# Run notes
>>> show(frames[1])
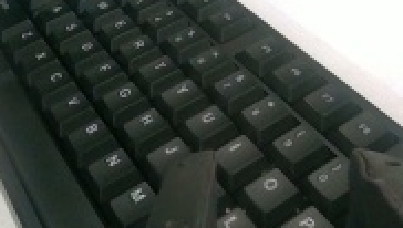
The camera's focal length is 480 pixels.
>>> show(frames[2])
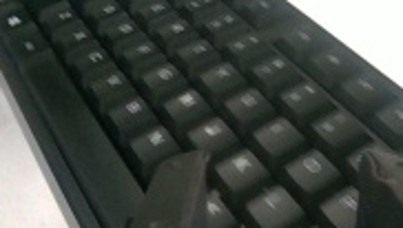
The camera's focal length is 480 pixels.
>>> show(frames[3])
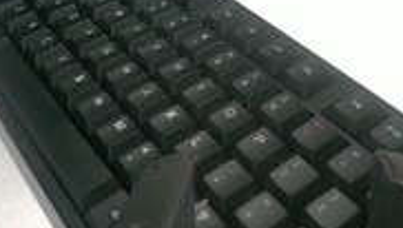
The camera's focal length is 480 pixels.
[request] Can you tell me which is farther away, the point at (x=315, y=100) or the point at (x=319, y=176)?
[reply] The point at (x=315, y=100).
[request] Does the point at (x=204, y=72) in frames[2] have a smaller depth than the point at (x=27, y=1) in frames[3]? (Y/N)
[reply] Y.
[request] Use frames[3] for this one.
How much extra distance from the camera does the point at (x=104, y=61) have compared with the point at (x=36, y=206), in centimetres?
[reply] 3.0 cm.
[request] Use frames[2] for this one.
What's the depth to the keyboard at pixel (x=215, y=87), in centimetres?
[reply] 19.0 cm.
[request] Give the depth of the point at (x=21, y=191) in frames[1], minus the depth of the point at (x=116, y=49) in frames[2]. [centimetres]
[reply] -3.9 cm.
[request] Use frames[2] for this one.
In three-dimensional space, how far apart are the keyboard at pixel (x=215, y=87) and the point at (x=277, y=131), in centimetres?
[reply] 3.3 cm.
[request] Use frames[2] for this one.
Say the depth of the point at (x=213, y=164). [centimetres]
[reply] 16.6 cm.
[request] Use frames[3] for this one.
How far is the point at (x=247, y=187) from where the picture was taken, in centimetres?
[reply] 16.7 cm.
